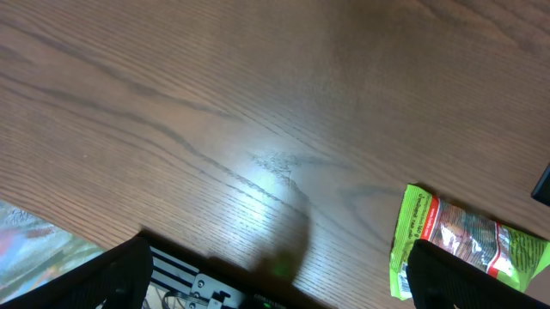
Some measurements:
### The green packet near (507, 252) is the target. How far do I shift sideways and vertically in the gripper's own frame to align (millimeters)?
right 243, down 148

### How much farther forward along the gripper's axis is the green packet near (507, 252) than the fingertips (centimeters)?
14.5

